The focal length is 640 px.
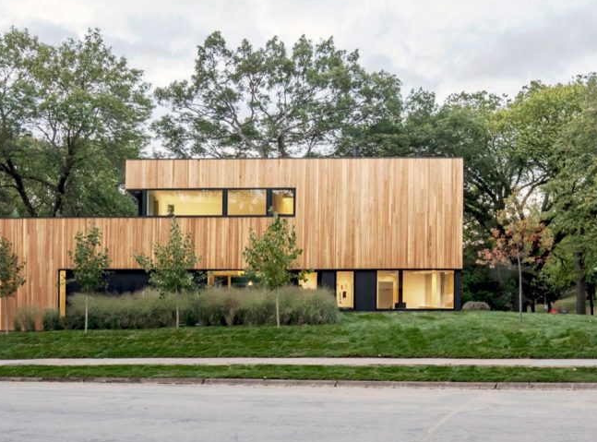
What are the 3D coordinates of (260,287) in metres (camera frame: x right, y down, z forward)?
(-1.38, 2.42, 23.39)

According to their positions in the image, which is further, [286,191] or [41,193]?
[41,193]

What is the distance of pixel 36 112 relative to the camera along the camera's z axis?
34.9 metres

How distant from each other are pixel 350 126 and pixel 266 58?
7.16m

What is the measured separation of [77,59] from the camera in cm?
3928

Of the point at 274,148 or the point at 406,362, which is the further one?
the point at 274,148

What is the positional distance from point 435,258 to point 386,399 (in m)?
18.1

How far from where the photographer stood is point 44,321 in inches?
959

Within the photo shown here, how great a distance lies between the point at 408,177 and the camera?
28614 mm

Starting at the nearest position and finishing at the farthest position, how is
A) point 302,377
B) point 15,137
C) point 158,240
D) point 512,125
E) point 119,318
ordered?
point 302,377 → point 119,318 → point 158,240 → point 15,137 → point 512,125

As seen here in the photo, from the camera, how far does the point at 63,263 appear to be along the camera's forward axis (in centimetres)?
2813

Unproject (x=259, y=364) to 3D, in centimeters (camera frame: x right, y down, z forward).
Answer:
(-90, 332, 1486)

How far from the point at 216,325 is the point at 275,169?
9318 millimetres

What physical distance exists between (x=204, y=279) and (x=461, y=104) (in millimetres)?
26705

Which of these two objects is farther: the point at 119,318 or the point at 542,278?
the point at 542,278

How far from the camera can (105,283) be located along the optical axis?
2579 cm

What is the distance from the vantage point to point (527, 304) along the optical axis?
54572mm

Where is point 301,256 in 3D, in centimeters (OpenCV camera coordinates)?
(12, 153, 2812)

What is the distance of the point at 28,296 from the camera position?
28.1 meters

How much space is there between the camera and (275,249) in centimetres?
2103

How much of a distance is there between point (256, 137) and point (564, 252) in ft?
67.8

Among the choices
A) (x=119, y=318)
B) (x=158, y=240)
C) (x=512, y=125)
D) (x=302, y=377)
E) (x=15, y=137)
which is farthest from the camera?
(x=512, y=125)

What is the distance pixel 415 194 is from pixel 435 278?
380 centimetres
